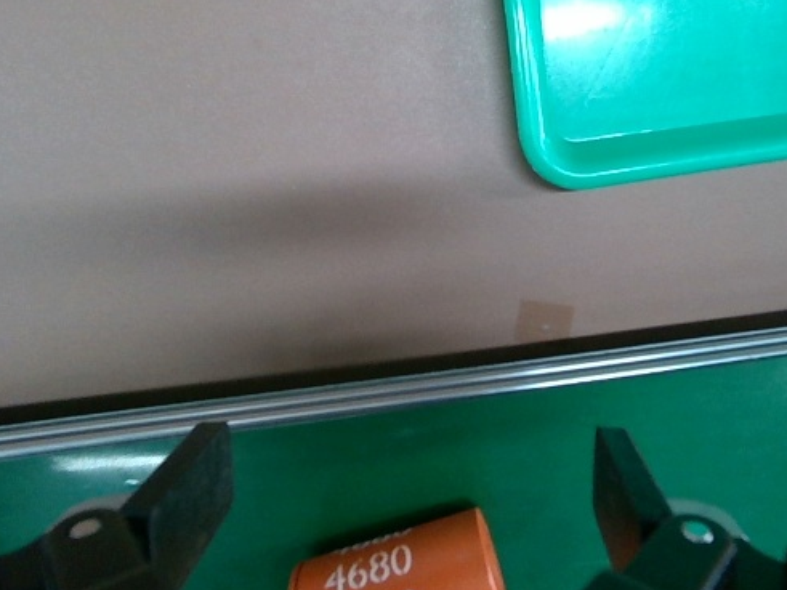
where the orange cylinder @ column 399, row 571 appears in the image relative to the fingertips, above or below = below
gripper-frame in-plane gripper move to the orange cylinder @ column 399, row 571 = left by 1 cm, down by 9 cm
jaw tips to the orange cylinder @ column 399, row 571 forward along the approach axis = 7 cm
